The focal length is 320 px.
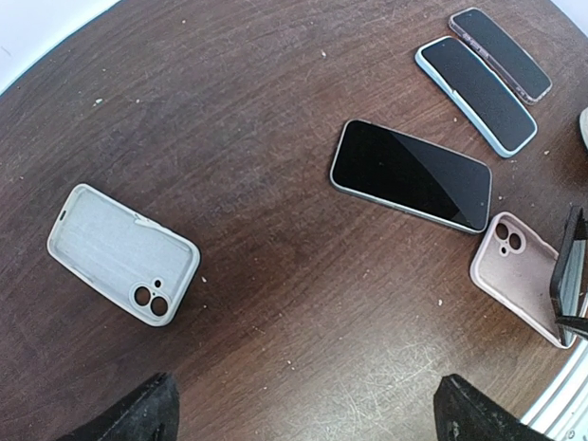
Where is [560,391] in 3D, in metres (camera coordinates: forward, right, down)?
(0.212, 0.271, 0.172)

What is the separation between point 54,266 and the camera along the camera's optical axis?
0.817 feet

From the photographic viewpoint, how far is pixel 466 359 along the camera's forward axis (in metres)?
0.228

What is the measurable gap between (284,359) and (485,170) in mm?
245

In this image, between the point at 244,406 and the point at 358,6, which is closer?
the point at 244,406

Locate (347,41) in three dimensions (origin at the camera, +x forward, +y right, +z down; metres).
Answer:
(0.310, 0.057, -0.197)

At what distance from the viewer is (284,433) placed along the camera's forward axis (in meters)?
0.215

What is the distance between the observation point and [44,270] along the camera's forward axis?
0.248 meters

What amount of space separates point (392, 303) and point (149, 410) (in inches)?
8.14

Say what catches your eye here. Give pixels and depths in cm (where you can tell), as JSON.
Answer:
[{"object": "held phone", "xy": [568, 279], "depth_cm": 16.3}, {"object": "grey-white empty case", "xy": [120, 252], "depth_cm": 24.9}, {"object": "pink case", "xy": [522, 271], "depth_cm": 24.4}, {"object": "clear-cased phone", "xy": [500, 42]}]

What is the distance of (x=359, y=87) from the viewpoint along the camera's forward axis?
29.3 cm

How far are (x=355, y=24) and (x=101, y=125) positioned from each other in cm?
30.1

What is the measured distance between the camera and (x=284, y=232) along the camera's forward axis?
257mm

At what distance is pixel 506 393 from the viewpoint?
0.712 feet

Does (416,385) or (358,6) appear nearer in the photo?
(416,385)

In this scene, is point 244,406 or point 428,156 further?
point 428,156

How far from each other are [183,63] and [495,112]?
13.19 inches

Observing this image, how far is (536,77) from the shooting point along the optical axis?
295mm
